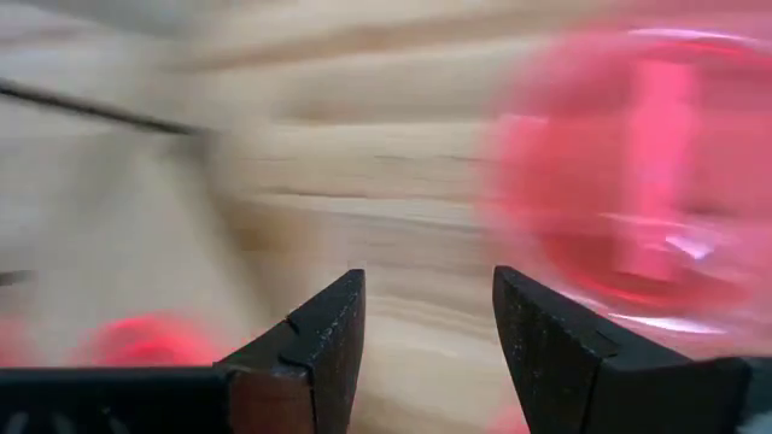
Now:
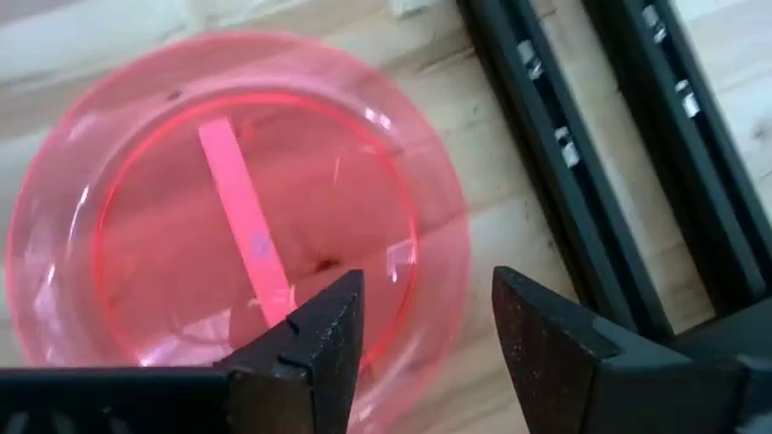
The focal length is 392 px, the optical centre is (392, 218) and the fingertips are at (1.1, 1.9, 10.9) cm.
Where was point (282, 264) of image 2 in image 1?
[672, 197]
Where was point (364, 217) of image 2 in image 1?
out of view
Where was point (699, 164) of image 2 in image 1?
out of view
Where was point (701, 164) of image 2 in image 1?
out of view
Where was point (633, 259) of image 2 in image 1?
out of view
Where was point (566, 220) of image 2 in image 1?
out of view
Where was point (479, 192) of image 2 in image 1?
out of view
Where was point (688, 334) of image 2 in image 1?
out of view
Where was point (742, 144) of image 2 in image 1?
out of view
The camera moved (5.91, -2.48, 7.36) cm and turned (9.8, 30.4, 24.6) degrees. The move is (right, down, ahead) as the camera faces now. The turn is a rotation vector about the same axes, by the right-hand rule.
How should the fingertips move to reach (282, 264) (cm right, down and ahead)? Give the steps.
In image 1: (672, 197)
Lens distortion: small
Without the rotation = (672, 197) rotated by (-9.8, -30.4, -24.6) degrees = (417, 208)
Parallax in x = 417 - 282 = 135 px
Pixels from centre = 417 - 392 = 25 px
Depth = (focal length * move right - pixels from centre * move ahead) / parallax = (392 * 5.91 - 25 * 7.36) / 135 = (2316.72 - 184) / 135 = 2132.72 / 135 = 15.8 cm
Right of the camera = (x - centre x) * depth / focal length = (282 - 392) * 15.8 / 392 = -4.4 cm
Down from the camera = (y - centre y) * depth / focal length = (264 - 218) * 15.8 / 392 = 1.9 cm
From the fingertips = (right, down, depth) - fingertips = (-4.4, 1.9, 15.8) - (1.1, 1.9, 10.9) = (-5.5, 0.0, 4.9) cm
If I closed now, would that point be between the fingertips? no
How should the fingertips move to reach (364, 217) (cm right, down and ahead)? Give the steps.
In image 1: out of view, so can't triangulate
Depth ≈ 15.5 cm
Right of the camera = (x - centre x) * depth / focal length = (364 - 392) * 15.5 / 392 = -1.1 cm
Down from the camera = (y - centre y) * depth / focal length = (217 - 218) * 15.5 / 392 = 0.0 cm
From the fingertips = (right, down, depth) - fingertips = (-1.1, 0.0, 15.5) - (1.1, 1.9, 10.9) = (-2.2, -1.9, 4.6) cm
If I closed now, would that point be between the fingertips? no
